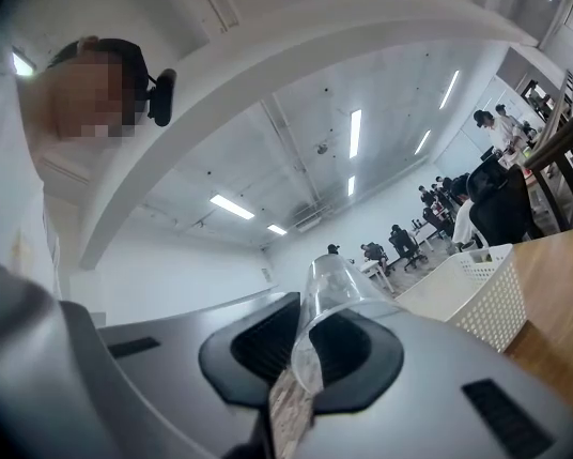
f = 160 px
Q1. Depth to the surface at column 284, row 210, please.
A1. 4.93 metres

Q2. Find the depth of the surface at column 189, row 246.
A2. 3.33 metres

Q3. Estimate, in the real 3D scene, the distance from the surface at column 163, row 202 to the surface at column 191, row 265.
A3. 1.35 metres

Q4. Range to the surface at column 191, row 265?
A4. 3.13 metres

